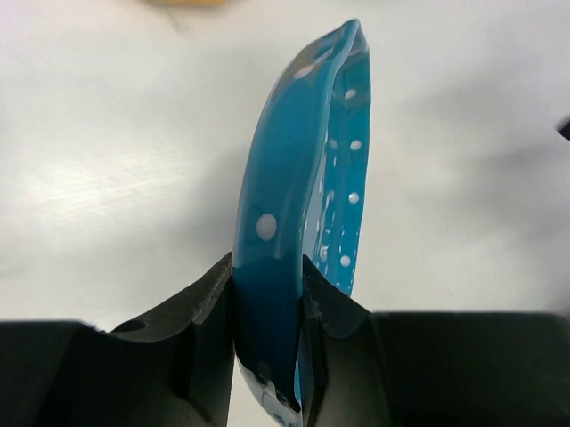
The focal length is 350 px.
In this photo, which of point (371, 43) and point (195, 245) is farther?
point (371, 43)

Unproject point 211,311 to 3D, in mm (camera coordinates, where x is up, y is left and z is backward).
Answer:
(-22, 17, -84)

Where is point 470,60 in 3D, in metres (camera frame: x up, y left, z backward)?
(0.197, -0.233, -0.424)

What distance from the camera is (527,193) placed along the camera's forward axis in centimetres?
46.9

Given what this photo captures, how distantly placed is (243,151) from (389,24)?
8.78 inches

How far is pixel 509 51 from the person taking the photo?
44.7 cm

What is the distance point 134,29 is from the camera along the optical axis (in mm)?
290

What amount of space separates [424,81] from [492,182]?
0.161 m

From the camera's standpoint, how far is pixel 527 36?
1.501 feet

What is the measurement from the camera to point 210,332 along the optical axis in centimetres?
8.1

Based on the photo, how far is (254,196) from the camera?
0.357 ft

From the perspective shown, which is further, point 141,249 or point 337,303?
point 141,249

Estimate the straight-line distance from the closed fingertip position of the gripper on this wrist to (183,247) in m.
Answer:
0.183

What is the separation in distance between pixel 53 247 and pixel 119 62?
0.529 feet

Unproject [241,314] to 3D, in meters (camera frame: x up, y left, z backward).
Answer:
(-0.031, 0.013, -0.112)

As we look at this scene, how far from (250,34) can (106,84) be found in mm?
138

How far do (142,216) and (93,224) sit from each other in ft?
0.129

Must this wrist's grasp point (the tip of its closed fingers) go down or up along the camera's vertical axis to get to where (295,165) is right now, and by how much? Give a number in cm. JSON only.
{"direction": "up", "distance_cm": 3.3}

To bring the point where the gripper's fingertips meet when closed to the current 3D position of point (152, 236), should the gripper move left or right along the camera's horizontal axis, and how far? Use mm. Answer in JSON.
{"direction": "left", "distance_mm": 107}

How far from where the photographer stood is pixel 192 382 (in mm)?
66

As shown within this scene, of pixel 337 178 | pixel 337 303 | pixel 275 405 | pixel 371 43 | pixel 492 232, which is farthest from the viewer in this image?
pixel 492 232

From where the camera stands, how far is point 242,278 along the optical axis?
110mm

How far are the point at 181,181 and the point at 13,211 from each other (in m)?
0.128

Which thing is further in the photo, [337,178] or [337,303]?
[337,178]

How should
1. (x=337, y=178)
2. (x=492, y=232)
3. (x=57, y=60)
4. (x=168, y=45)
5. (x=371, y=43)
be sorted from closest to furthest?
1. (x=337, y=178)
2. (x=57, y=60)
3. (x=168, y=45)
4. (x=371, y=43)
5. (x=492, y=232)

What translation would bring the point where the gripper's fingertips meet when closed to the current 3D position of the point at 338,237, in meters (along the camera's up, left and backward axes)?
(0.004, -0.046, -0.096)

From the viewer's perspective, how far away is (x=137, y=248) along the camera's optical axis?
0.299 metres
